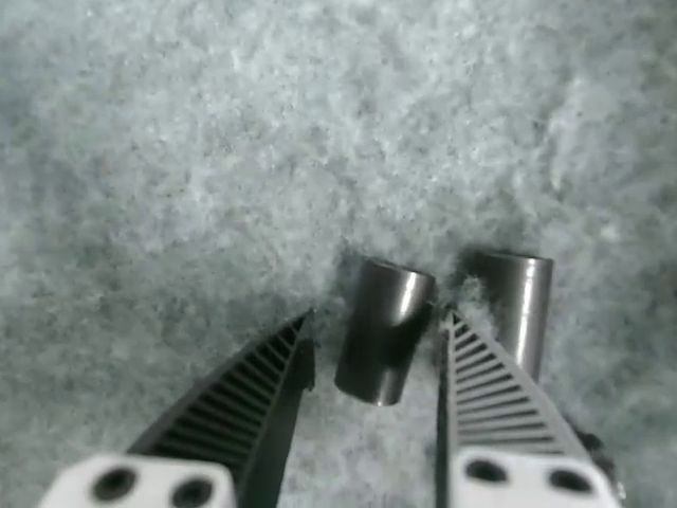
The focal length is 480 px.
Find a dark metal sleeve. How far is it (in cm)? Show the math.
Pixel: (383, 329)
Opposite edges: (369, 402), (403, 267)
Apparent size = sqrt((403 - 369)^2 + (402 - 267)^2) = 139 px
Actual size: about 3.6 cm
Depth = focal length * actual size / apparent size = 480 * 3.6 / 139 = 12.4 cm
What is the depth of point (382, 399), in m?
0.12
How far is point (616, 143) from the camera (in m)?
0.13
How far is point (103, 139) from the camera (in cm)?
14.9
